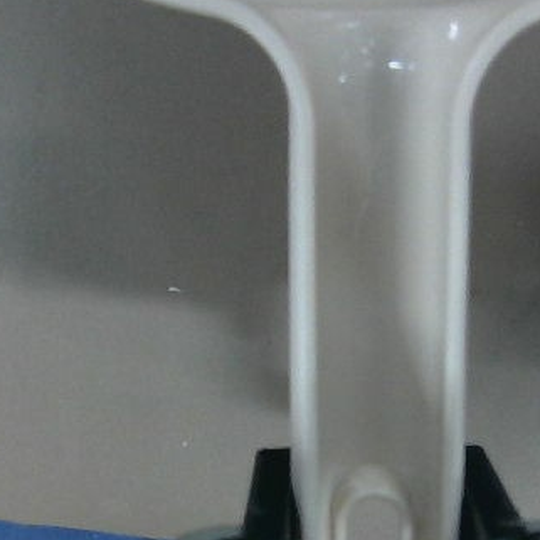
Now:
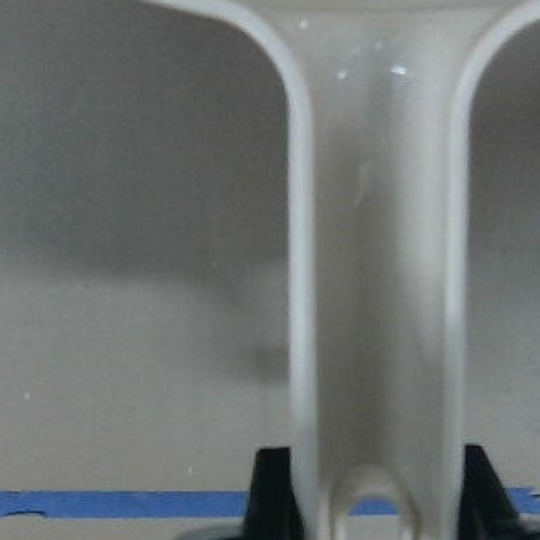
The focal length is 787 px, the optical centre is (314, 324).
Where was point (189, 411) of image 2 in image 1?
hidden
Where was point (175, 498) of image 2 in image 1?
out of view
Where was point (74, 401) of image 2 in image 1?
[177, 441]
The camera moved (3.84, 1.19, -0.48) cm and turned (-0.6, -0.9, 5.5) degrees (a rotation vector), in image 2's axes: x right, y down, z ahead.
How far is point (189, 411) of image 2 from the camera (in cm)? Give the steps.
Same point in image 1: hidden, so can't triangulate
Estimated depth ≈ 23.5 cm
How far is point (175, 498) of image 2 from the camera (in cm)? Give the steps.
Same point in image 1: out of view, so can't triangulate
Estimated depth ≈ 24.4 cm
